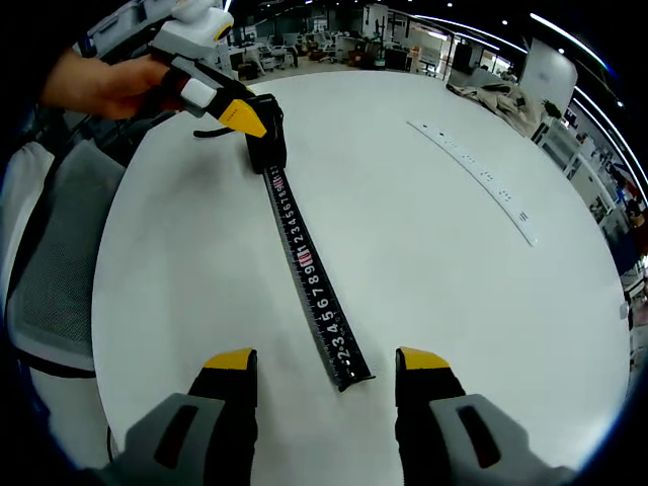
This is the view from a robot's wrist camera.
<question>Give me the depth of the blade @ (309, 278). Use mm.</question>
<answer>161</answer>
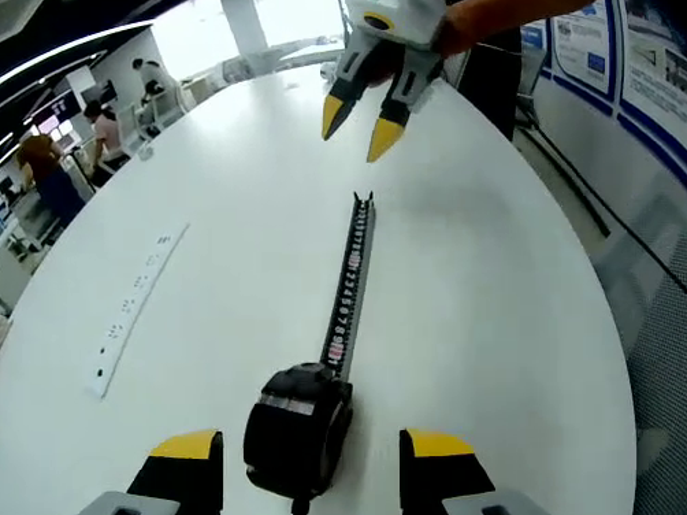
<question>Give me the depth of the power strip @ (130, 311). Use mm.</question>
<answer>305</answer>
